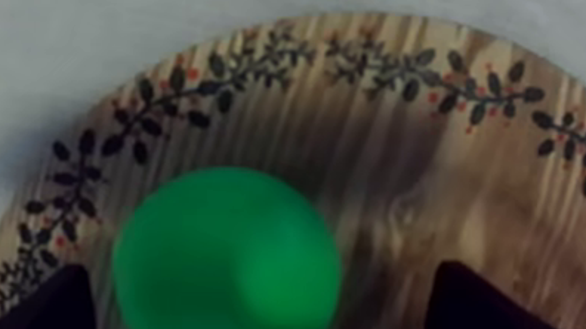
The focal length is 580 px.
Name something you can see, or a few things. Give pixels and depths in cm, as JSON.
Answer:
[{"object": "pear", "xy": [225, 279], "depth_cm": 15.8}]

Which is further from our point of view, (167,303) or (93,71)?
(93,71)

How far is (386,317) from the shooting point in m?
0.216

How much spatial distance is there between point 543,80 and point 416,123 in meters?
0.054

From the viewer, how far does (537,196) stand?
0.209 metres

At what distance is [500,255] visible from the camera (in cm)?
21.5

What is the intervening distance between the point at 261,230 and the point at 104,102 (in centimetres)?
8.4

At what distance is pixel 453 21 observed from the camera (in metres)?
0.213

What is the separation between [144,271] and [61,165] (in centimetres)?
6.8

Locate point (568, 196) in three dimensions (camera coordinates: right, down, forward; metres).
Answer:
(0.110, 0.012, 0.209)

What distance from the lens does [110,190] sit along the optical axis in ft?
0.669

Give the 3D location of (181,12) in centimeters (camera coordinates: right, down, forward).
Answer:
(-4.2, -5.9, 21.2)

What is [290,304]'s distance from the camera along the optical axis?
0.537ft

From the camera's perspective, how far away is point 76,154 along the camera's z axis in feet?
0.664

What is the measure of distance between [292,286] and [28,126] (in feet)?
0.415

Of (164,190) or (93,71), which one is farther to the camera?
(93,71)

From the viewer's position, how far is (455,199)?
212 mm
